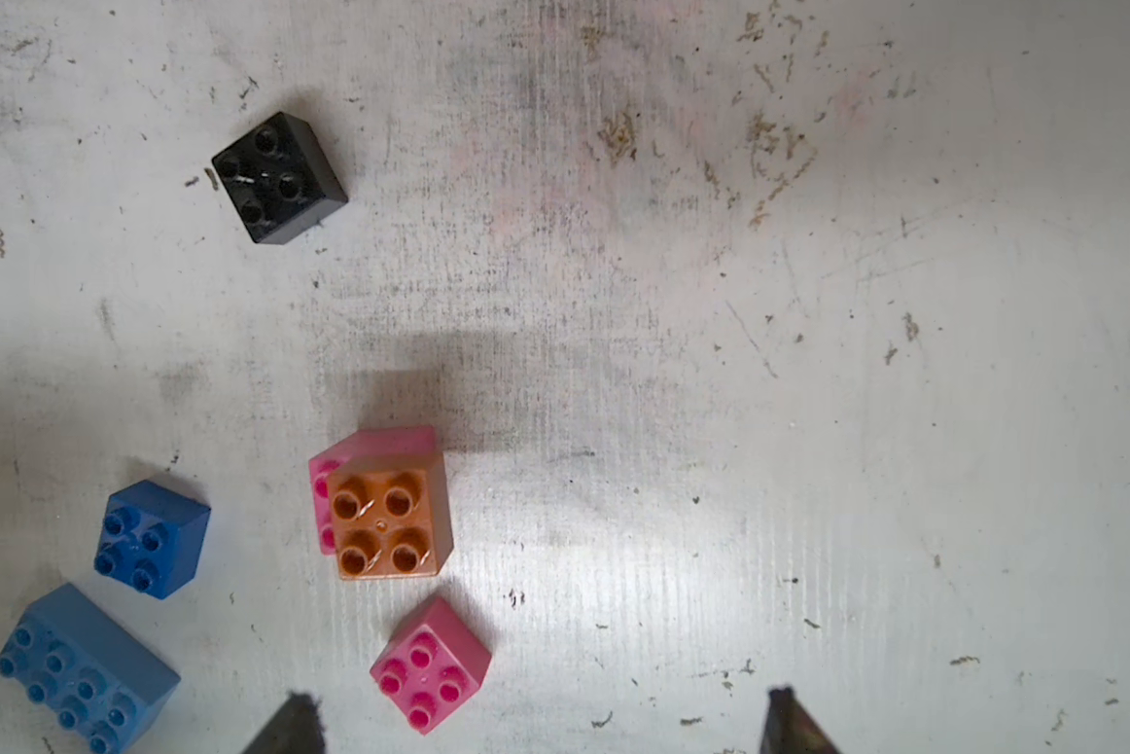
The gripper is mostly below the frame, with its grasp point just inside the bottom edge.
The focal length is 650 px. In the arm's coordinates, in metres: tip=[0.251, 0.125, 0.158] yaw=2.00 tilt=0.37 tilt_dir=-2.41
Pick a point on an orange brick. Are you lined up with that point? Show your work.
Orange brick: pixel (387, 524)
Where the gripper would land: (596, 466)
Gap right in the picture ≈ -0.061 m
Gap up in the picture ≈ -0.005 m
Picture right, in the arm's axes = (cos(yaw), sin(yaw)) = (cos(2.00), sin(2.00)) = (-0.416, 0.909)
Picture up, in the arm's axes = (-sin(yaw), cos(yaw)) = (-0.909, -0.416)
Move = gap right · picture right + gap up · picture up = -0.061 · (-0.416, 0.909) + (-0.005) · (-0.909, -0.416) = (0.030, -0.053) m
Target = tip + move = (0.251, 0.125) + (0.030, -0.053) = (0.281, 0.072) m
Length of the move = √(0.030² + (-0.053)²) = 0.061 m
Lined up (within 0.02 m)? 0.061 ≥ 0.02, so no
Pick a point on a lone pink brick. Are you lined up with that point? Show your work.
Lone pink brick: pixel (429, 661)
Where the gripper would land: (596, 466)
Gap right in the picture ≈ -0.060 m
Gap up in the picture ≈ -0.066 m
Picture right, in the arm's axes = (cos(yaw), sin(yaw)) = (cos(2.00), sin(2.00)) = (-0.416, 0.909)
Picture up, in the arm's axes = (-sin(yaw), cos(yaw)) = (-0.909, -0.416)
Move = gap right · picture right + gap up · picture up = -0.060 · (-0.416, 0.909) + (-0.066) · (-0.909, -0.416) = (0.085, -0.027) m
Target = tip + move = (0.251, 0.125) + (0.085, -0.027) = (0.336, 0.098) m
Length of the move = √(0.085² + (-0.027)²) = 0.089 m
Lined up (within 0.02 m)? 0.089 ≥ 0.02, so no
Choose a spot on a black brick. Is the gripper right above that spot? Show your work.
Black brick: pixel (281, 178)
Where the gripper would land: (596, 466)
Gap right in the picture ≈ -0.108 m
Gap up in the picture ≈ 0.097 m
Picture right, in the arm's axes = (cos(yaw), sin(yaw)) = (cos(2.00), sin(2.00)) = (-0.416, 0.909)
Picture up, in the arm's axes = (-sin(yaw), cos(yaw)) = (-0.909, -0.416)
Move = gap right · picture right + gap up · picture up = -0.108 · (-0.416, 0.909) + 0.097 · (-0.909, -0.416) = (-0.043, -0.139) m
Target = tip + move = (0.251, 0.125) + (-0.043, -0.139) = (0.208, -0.014) m
Length of the move = √((-0.043)² + (-0.139)²) = 0.145 m
Lined up (within 0.02 m)? 0.145 ≥ 0.02, so no
